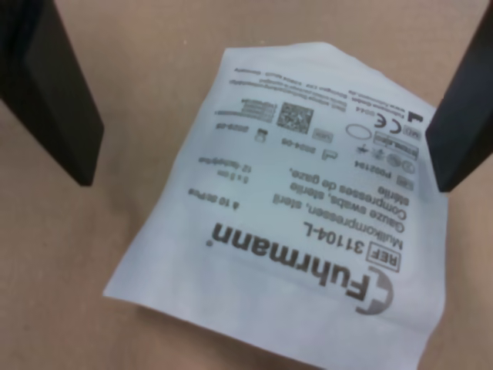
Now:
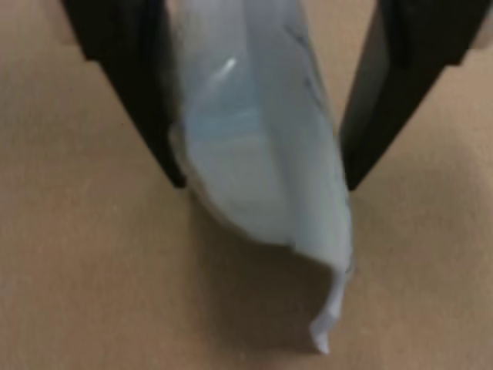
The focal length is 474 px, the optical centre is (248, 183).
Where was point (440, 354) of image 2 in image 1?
out of view
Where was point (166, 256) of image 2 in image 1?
hidden
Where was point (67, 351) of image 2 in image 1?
out of view
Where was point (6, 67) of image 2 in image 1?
hidden
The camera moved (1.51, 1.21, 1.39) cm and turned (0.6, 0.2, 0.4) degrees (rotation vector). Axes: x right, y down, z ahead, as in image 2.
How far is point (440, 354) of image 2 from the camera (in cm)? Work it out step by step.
Match in image 1: out of view, so can't triangulate
Depth ≈ 11.3 cm
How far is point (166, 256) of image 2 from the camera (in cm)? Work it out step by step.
Match in image 1: hidden, so can't triangulate
Depth ≈ 11.7 cm
